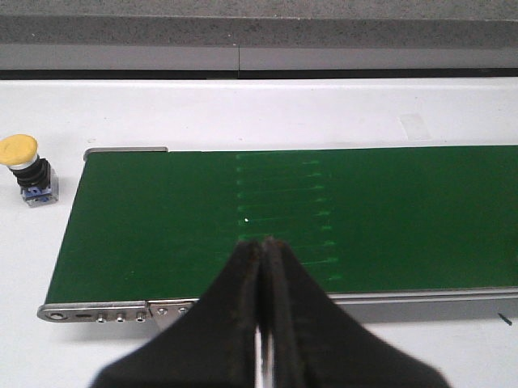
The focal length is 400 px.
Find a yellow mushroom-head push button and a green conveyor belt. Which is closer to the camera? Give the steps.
Yellow mushroom-head push button: at (36, 178), depth ~ 40.1 cm
Green conveyor belt: at (376, 220), depth ~ 34.4 cm
Comparison: 34.4 < 40.1
Closer to the camera: green conveyor belt
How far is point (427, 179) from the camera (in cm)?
37.3
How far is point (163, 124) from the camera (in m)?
0.503
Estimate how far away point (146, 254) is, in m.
0.320
